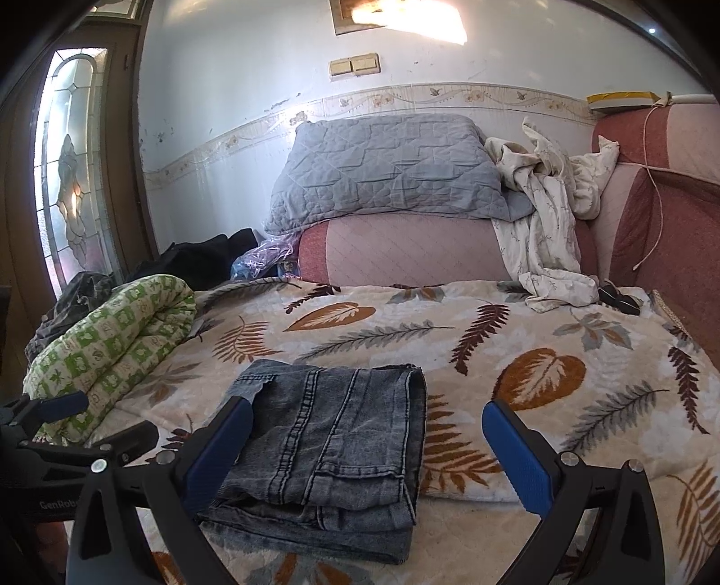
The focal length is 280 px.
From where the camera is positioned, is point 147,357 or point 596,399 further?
point 147,357

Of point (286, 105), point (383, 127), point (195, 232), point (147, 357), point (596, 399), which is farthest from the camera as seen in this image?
point (195, 232)

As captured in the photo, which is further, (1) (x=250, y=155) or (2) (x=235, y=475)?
(1) (x=250, y=155)

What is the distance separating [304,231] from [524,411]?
66.2 cm

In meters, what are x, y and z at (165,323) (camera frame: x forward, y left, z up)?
(0.483, 0.429, -0.013)

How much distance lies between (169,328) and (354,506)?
0.533m

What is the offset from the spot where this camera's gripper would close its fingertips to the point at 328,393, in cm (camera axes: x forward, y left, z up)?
(14.6, 3.9, -4.2)

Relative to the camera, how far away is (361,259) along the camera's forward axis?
65.4 cm

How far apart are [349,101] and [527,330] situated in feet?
2.834

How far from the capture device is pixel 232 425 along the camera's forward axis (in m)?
0.094

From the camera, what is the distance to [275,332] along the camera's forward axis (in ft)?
1.713

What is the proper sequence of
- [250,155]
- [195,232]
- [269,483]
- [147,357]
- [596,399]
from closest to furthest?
1. [269,483]
2. [596,399]
3. [147,357]
4. [250,155]
5. [195,232]

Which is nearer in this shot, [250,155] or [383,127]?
[383,127]

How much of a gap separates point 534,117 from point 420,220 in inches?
23.87

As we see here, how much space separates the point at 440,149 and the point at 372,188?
0.647 feet

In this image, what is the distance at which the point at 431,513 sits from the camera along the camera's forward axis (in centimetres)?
18.7

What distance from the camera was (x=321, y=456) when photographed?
0.207 meters

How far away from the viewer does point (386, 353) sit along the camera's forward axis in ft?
1.374

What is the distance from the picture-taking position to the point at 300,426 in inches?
9.34

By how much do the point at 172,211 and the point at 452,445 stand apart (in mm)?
1412

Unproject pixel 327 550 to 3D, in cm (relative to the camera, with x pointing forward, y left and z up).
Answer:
(15.5, 2.9, -18.0)

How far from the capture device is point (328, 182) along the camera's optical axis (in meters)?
0.612

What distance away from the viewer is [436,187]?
555mm

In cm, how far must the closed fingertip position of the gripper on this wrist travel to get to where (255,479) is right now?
12.0

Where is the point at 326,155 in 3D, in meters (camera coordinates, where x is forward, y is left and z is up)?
(0.637, 0.100, 0.427)

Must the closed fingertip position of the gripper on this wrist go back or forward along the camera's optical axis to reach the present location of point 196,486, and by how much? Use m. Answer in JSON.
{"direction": "back", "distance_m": 0.066}

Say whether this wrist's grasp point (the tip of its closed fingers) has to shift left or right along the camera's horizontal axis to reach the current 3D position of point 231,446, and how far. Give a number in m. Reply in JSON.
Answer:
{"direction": "left", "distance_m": 0.053}
